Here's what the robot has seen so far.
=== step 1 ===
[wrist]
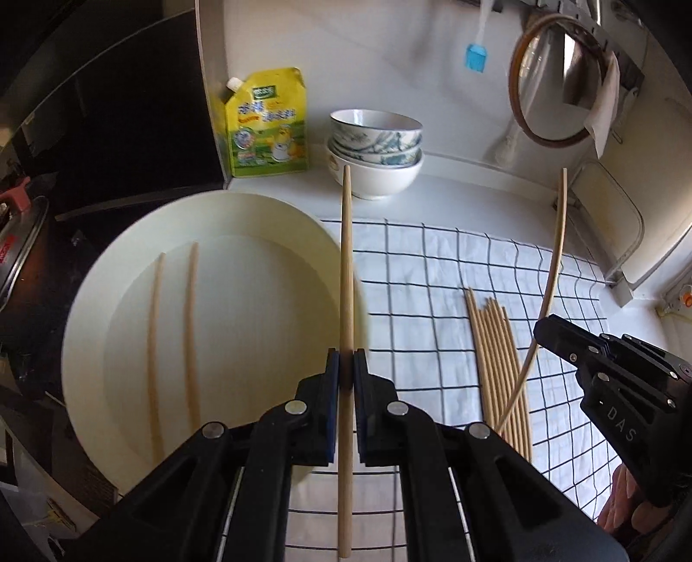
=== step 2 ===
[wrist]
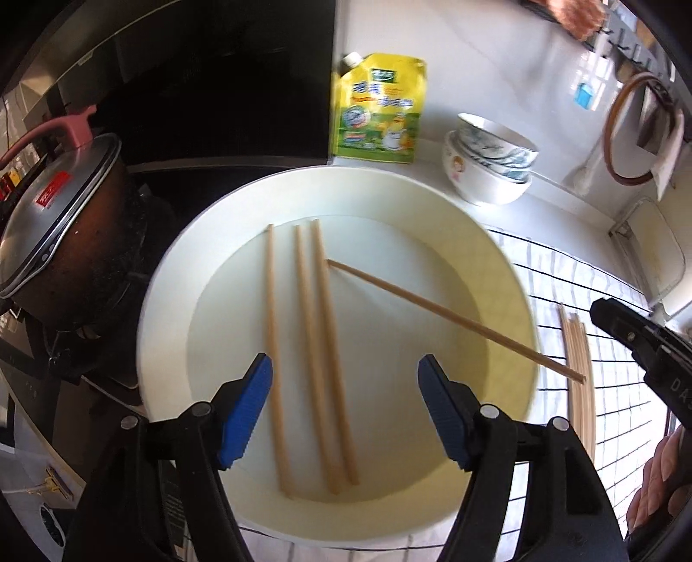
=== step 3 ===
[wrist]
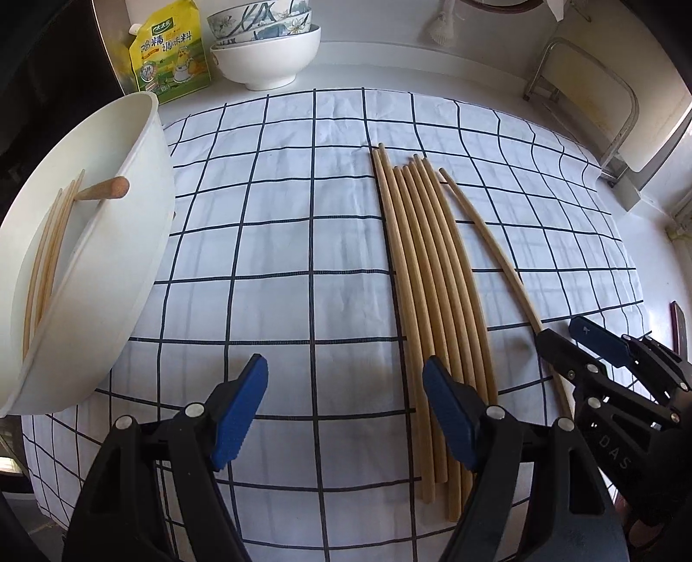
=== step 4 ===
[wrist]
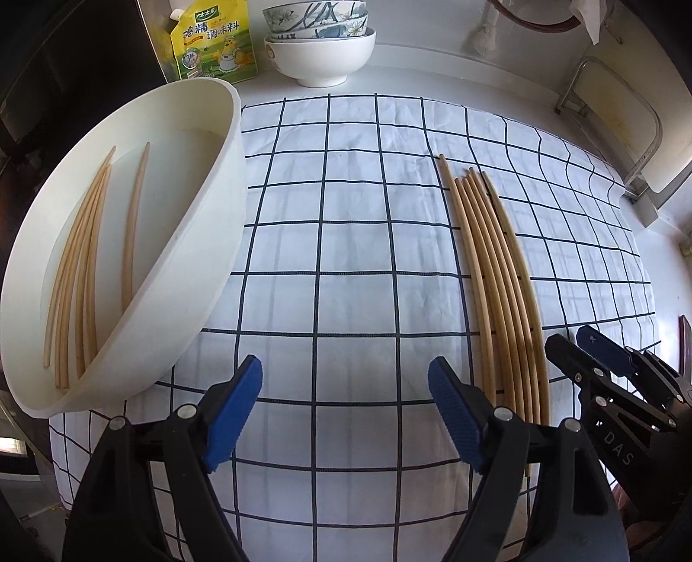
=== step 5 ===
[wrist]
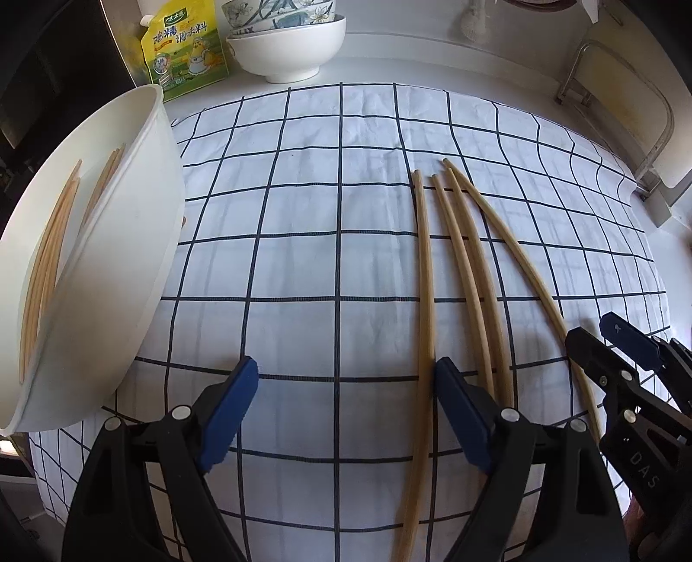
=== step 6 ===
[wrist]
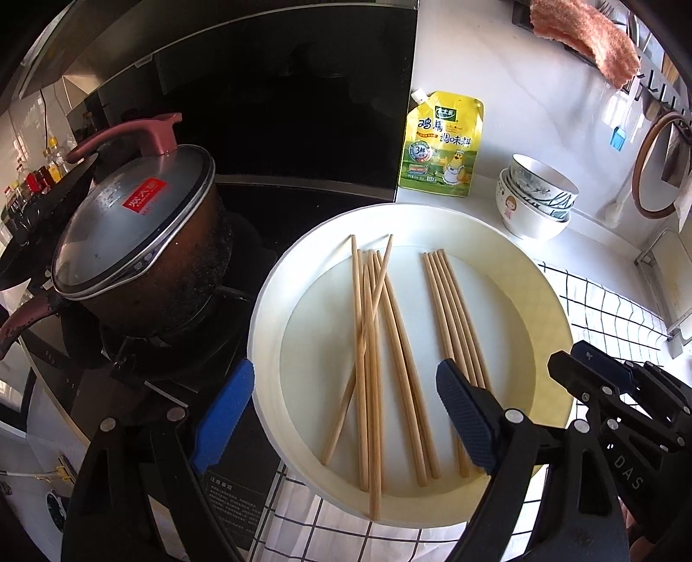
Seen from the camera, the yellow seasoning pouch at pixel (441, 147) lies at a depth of 35.7 cm.
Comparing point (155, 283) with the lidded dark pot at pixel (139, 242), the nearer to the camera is the lidded dark pot at pixel (139, 242).
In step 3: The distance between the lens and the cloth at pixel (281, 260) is 15.2 cm.
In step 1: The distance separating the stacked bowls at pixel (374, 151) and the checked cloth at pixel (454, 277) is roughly 17.6 cm.
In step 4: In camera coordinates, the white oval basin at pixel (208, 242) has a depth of 10.5 cm.
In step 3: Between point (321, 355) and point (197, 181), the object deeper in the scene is point (197, 181).
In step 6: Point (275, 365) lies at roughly 21.6 cm from the camera.
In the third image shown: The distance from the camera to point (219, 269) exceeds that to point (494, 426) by 8.3 cm.
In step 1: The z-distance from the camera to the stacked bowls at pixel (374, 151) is 27.5 cm.
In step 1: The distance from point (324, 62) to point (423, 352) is 40.1 cm.
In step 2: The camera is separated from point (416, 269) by 24.5 cm.
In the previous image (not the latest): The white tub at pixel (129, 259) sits 8.7 cm from the camera.
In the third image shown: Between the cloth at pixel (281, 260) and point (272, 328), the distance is 4.1 cm.
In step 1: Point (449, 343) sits 25.6 cm from the camera.
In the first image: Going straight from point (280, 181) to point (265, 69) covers 18.8 cm.
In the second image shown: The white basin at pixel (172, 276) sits 17.4 cm from the camera.
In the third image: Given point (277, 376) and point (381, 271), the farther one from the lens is point (381, 271).
